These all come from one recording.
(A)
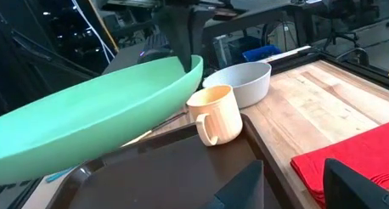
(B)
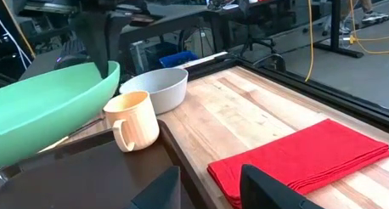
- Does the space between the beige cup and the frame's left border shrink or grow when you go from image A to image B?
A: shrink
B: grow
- A: shrink
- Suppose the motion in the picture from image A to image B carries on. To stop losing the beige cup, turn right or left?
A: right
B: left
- B: left
